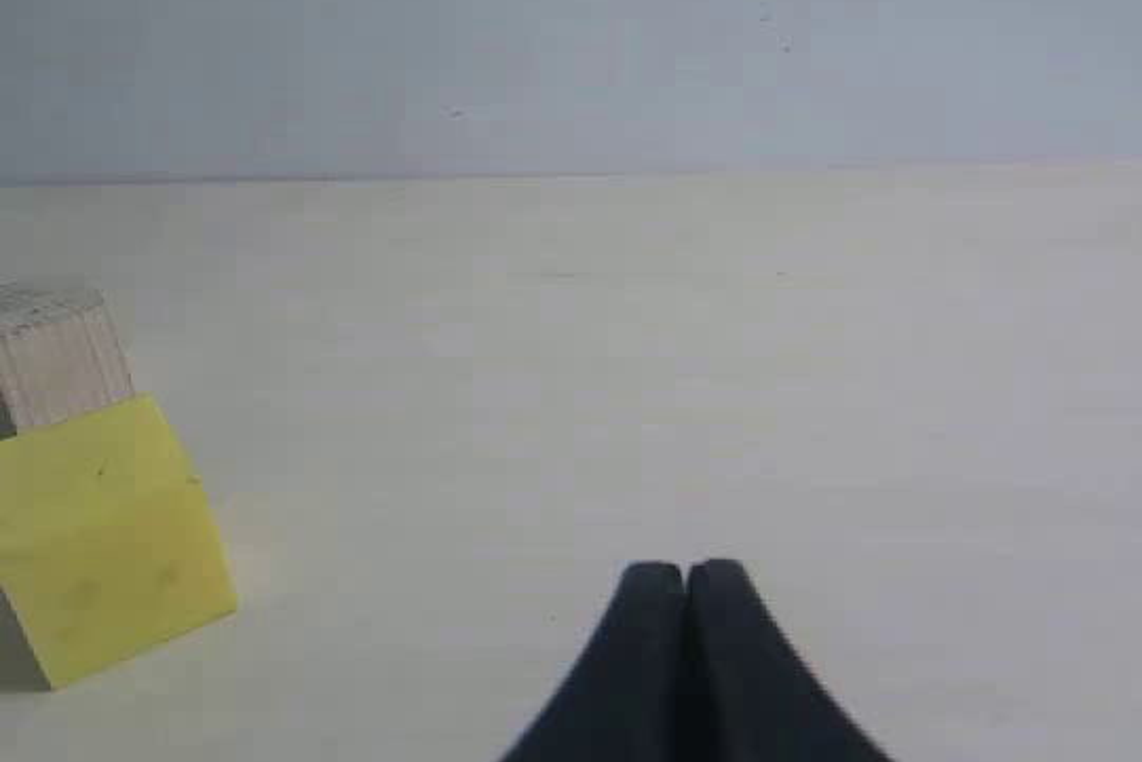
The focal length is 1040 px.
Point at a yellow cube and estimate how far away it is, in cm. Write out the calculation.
Position in the image: (108, 539)
Endpoints: (59, 423), (141, 649)
Span in the image = sqrt((141 - 59)^2 + (649 - 423)^2) = 240 px
Real span ≈ 8.2 cm
Distance = focal length * real span / span in the image = 1040 * 8.2 / 240 = 35.5 cm
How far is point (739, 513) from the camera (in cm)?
41.1
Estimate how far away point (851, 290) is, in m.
0.56
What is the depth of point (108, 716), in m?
0.33
